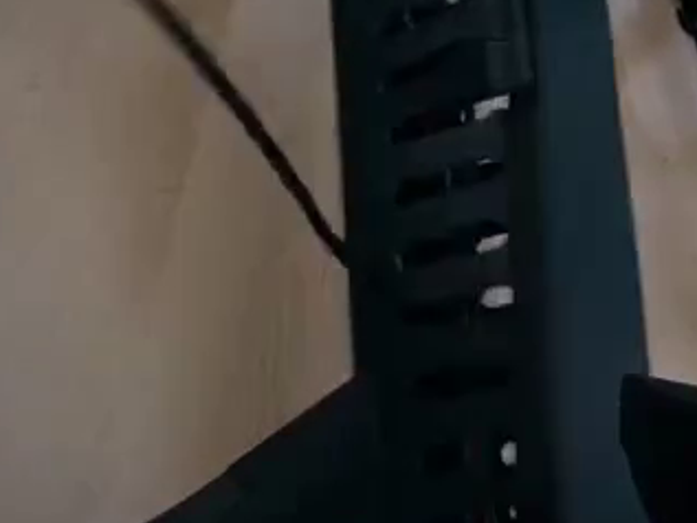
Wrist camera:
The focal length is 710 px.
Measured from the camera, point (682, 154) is 45.6cm away.
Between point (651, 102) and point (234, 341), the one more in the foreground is point (234, 341).
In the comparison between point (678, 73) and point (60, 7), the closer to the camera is point (60, 7).
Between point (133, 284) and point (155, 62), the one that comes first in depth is point (133, 284).
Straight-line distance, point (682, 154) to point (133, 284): 38.6cm.
